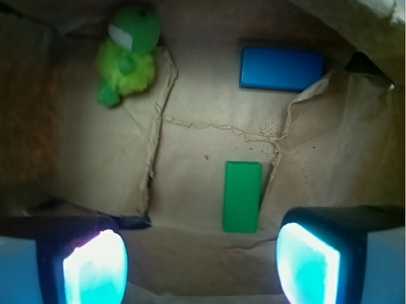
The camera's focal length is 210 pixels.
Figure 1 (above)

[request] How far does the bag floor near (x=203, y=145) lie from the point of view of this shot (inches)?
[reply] 7.0 in.
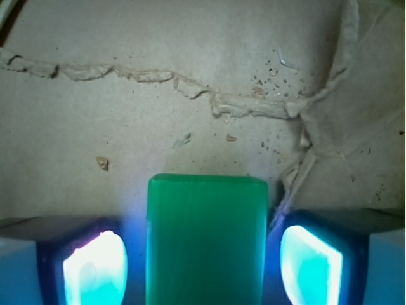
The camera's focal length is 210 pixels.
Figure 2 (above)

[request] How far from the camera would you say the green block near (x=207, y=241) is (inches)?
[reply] 1.9 in.
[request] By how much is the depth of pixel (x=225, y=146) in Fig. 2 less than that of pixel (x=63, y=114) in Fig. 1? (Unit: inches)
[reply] 4.9 in.
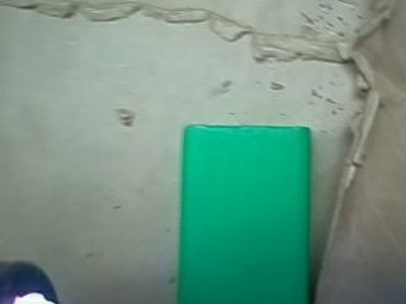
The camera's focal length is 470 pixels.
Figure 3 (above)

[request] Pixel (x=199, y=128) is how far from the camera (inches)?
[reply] 4.1 in.
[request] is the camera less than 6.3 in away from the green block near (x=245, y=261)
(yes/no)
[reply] Yes.
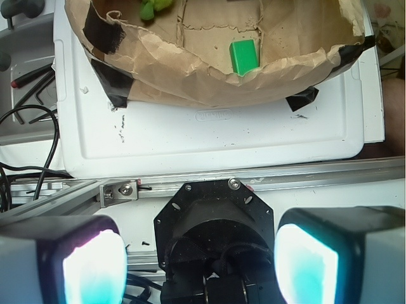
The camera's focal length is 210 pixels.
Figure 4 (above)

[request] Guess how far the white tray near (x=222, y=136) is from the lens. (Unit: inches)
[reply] 11.0 in.
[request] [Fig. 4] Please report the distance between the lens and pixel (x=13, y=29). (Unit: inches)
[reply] 11.6 in.
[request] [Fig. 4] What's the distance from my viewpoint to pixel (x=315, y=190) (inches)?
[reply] 10.8 in.
